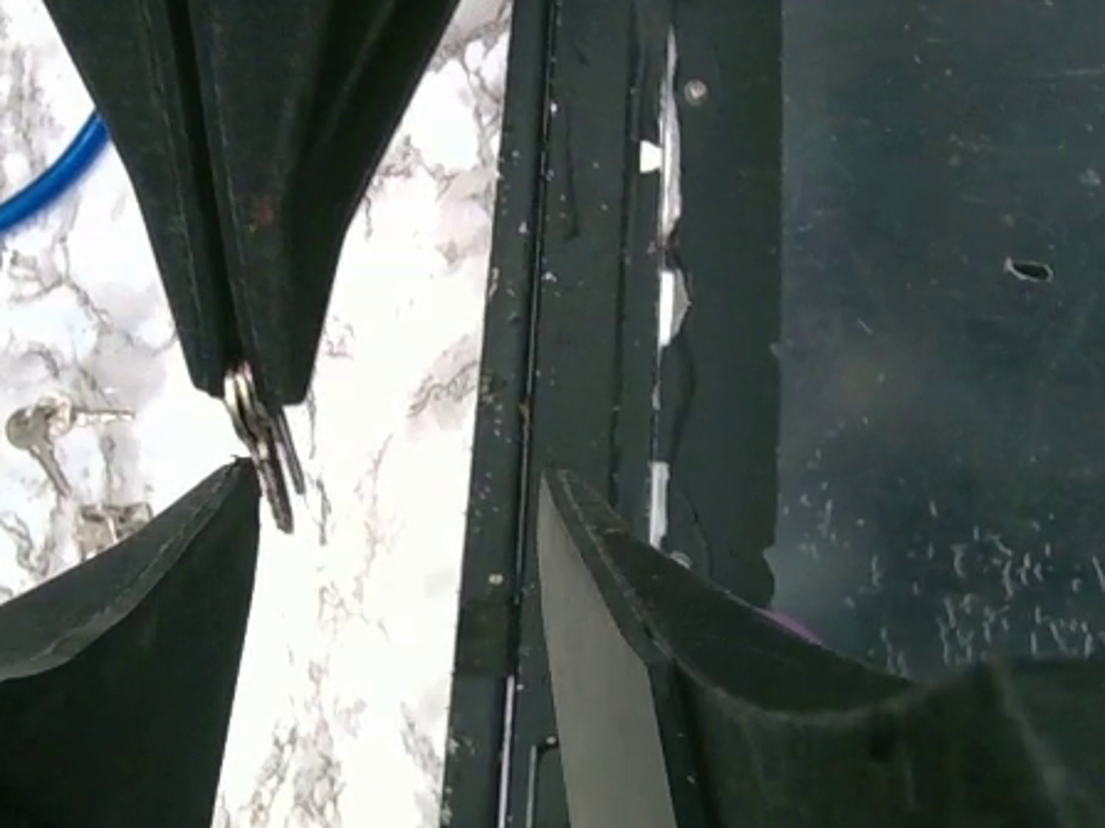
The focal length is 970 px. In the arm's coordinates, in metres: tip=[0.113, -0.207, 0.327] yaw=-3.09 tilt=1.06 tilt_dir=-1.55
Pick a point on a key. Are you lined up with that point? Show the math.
Key: at (28, 428)
Going straight down, the gripper lands at: (381, 535)
Offset right in the picture ≈ -0.166 m
Offset up in the picture ≈ 0.049 m
Picture right, in the arm's axes = (cos(yaw), sin(yaw)) = (cos(-3.09), sin(-3.09)) = (-0.999, -0.052)
Picture up, in the arm's axes = (-sin(yaw), cos(yaw)) = (0.052, -0.999)
Move = offset right × picture right + offset up × picture up = -0.166 × (-0.999, -0.052) + 0.049 × (0.052, -0.999) = (0.168, -0.040) m
Target = tip + move = (0.113, -0.207) + (0.168, -0.040) = (0.281, -0.247) m
Distance to move = √(0.168² + (-0.040)²) = 0.173 m
Lined up (within 0.02 m)? 0.173 ≥ 0.02, so no
